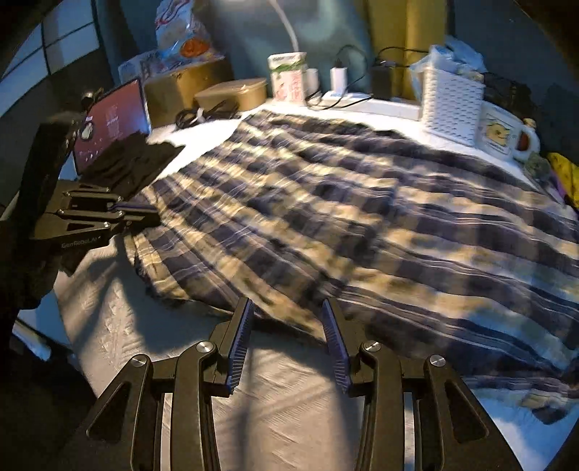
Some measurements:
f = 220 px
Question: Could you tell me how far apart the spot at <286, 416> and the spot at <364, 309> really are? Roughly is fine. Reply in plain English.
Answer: I get 8 centimetres.

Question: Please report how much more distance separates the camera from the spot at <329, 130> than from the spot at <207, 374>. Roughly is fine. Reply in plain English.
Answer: Close to 19 centimetres.

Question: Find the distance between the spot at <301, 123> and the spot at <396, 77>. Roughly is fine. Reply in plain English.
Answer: Best guess: 22 centimetres.

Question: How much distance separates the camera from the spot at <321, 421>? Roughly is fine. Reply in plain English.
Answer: Looks like 9 centimetres.

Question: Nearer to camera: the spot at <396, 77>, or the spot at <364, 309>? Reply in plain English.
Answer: The spot at <364, 309>, I think.

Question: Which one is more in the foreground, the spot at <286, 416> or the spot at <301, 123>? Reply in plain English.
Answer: Closer: the spot at <286, 416>

